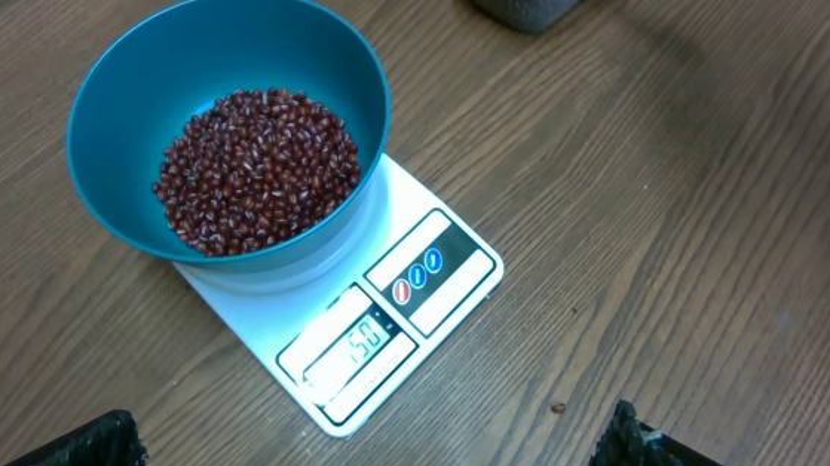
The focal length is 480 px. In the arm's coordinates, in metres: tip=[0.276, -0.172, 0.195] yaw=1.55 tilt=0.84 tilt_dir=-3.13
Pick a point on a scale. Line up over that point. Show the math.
Scale: at (340, 318)
Going straight down, the gripper lands at: (387, 454)
Gap right in the image: about -0.029 m
Gap up in the image: about 0.076 m
Image right, in the arm's axes = (cos(yaw), sin(yaw)) = (cos(1.55), sin(1.55)) = (0.021, 1.000)
Image up, in the arm's axes = (-sin(yaw), cos(yaw)) = (-1.000, 0.021)
Move = gap right * image right + gap up * image up = -0.029 * (0.021, 1.000) + 0.076 * (-1.000, 0.021) = (-0.077, -0.027) m
Target = tip + move = (0.276, -0.172) + (-0.077, -0.027) = (0.199, -0.199) m
Distance to move = sqrt((-0.077)^2 + (-0.027)^2) = 0.082 m
Lined up before the move (within 0.02 m)? 0.082 >= 0.02, so no
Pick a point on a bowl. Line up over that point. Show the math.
Bowl: at (216, 46)
Going straight down, the gripper lands at: (387, 454)
Gap right in the image: about -0.107 m
Gap up in the image: about 0.233 m
Image right, in the arm's axes = (cos(yaw), sin(yaw)) = (cos(1.55), sin(1.55)) = (0.021, 1.000)
Image up, in the arm's axes = (-sin(yaw), cos(yaw)) = (-1.000, 0.021)
Move = gap right * image right + gap up * image up = -0.107 * (0.021, 1.000) + 0.233 * (-1.000, 0.021) = (-0.235, -0.102) m
Target = tip + move = (0.276, -0.172) + (-0.235, -0.102) = (0.041, -0.274) m
Distance to move = sqrt((-0.235)^2 + (-0.102)^2) = 0.256 m
Lined up before the move (within 0.02 m)? 0.256 >= 0.02, so no
